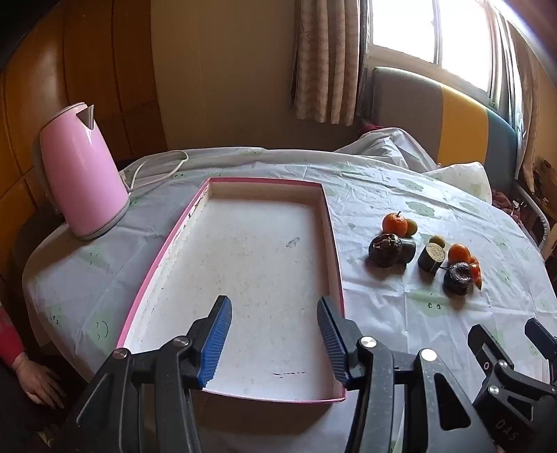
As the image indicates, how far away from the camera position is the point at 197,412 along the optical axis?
0.415 ft

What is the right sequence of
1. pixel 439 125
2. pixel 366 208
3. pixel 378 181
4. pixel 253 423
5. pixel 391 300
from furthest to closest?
pixel 439 125 > pixel 378 181 > pixel 366 208 > pixel 391 300 > pixel 253 423

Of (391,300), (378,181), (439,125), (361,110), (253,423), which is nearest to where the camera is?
(253,423)

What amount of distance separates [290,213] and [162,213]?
0.686 feet

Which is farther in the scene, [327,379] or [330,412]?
[327,379]

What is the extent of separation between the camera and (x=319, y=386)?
0.473 ft

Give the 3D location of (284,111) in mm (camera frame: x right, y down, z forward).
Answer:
(62, -795, 1115)

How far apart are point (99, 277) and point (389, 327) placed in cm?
36.2

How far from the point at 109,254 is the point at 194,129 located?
1.417 m

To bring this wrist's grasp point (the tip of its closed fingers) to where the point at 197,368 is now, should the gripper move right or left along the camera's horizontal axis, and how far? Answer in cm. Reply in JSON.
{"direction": "left", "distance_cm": 2.8}

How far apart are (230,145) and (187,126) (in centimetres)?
39.2

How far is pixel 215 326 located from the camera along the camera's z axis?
0.289 ft

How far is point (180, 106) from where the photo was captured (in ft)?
4.014

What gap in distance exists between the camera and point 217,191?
0.339 m

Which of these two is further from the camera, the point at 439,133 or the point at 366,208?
the point at 439,133

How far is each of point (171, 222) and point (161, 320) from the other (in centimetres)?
16.7

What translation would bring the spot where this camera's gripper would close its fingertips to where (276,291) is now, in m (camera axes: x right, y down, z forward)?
(0.003, 0.014, 0.083)

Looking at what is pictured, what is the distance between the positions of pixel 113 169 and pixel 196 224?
0.699 feet

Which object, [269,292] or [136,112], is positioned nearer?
[269,292]

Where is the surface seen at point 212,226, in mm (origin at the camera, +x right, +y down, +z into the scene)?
(-84, -23, 284)

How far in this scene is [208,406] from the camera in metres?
0.131

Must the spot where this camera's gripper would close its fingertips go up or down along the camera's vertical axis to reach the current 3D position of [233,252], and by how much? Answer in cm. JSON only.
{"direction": "up", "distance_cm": 2.4}

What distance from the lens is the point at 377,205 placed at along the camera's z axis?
0.338 metres

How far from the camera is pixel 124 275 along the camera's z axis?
22.5 cm

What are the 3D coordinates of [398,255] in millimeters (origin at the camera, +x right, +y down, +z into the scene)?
(149, 15, 226)

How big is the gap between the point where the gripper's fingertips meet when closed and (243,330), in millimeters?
73

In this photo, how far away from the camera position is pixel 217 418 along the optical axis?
4.88 inches
